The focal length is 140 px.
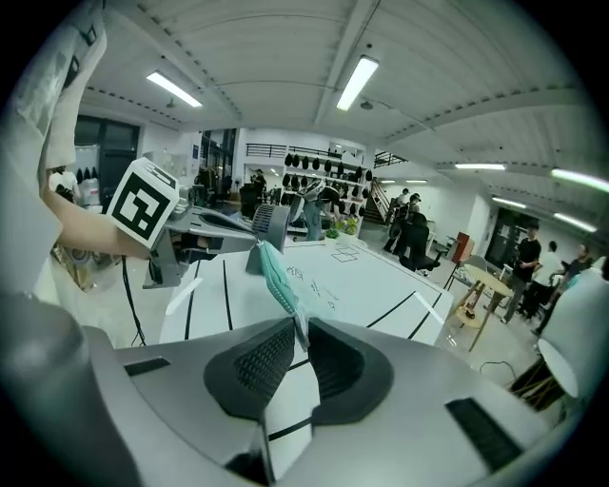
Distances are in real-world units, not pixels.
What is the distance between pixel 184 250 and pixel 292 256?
399 mm

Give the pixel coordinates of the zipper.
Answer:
(277, 275)

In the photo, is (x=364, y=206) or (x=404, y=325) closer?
(x=404, y=325)

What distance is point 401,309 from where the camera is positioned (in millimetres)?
315

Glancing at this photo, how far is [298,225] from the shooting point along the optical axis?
11.372 feet

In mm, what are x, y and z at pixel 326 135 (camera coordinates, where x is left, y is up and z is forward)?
(-675, 2845, 3060)

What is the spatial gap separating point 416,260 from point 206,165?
22.730 ft

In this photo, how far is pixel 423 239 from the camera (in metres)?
1.485

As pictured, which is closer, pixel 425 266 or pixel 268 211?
pixel 268 211

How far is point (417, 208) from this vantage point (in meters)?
2.506

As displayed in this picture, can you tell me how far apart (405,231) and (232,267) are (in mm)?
2118

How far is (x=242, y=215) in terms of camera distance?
11.424 feet

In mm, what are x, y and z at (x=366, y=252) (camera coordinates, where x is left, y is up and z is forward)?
(-329, -22, 671)

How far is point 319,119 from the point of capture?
240.2 centimetres

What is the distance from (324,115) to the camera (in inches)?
98.40

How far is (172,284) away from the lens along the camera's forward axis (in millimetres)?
163

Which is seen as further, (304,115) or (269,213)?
(304,115)

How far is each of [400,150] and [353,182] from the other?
1.868 m
